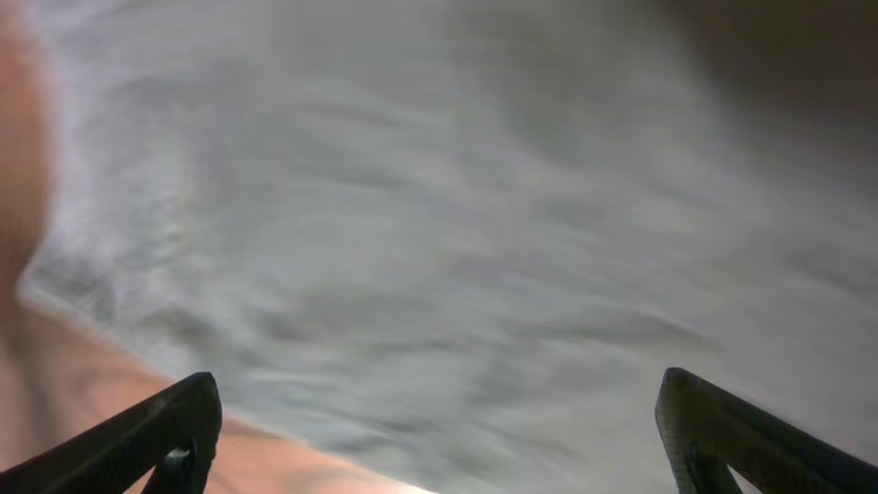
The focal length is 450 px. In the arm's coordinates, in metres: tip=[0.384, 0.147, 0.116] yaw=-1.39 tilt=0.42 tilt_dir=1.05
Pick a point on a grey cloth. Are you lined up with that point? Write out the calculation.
Grey cloth: at (431, 212)
Going straight down, the gripper lands at: (523, 277)
Error right in the picture ~ -0.046 m
Error up in the picture ~ 0.031 m
Picture right, in the arm's axes = (cos(yaw), sin(yaw)) = (cos(-1.39), sin(-1.39)) = (0.180, -0.984)
Picture up, in the arm's axes = (-sin(yaw), cos(yaw)) = (0.984, 0.180)
Move = error right * picture right + error up * picture up = -0.046 * (0.180, -0.984) + 0.031 * (0.984, 0.180) = (0.022, 0.051) m
Target = tip + move = (0.384, 0.147) + (0.022, 0.051) = (0.406, 0.198) m
Distance to move = sqrt(0.022**2 + 0.051**2) = 0.056 m
Lined up (within 0.02 m)? 0.056 >= 0.02, so no
